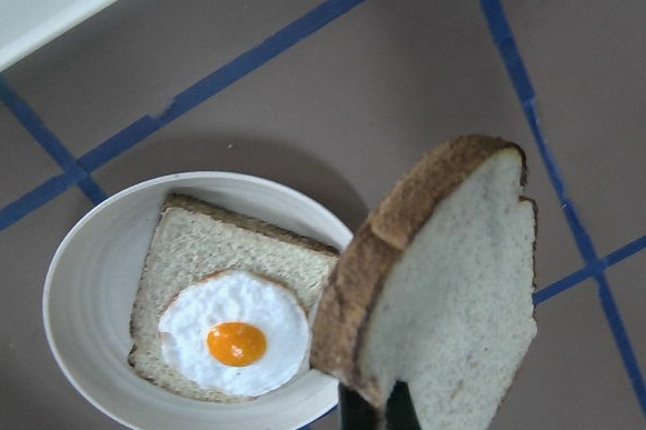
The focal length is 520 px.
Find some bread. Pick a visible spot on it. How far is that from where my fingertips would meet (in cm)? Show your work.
Where the fingertips would meet: at (372, 412), depth ≈ 16.0 cm
Bread: at (425, 307), depth ≈ 15.0 cm
Ahead = object depth - fingertip depth = 15.0 - 16.0 = -1.0 cm
Right of the fingertips ≈ 1.4 cm
Down from the fingertips ≈ -3.4 cm
Total distance = √(ahead² + right² + down²) = √((-1.0)² + 1.4² + (-3.4)²) = 3.8 cm
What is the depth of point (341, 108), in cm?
29.1
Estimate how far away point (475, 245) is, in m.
0.16
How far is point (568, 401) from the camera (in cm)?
41.3
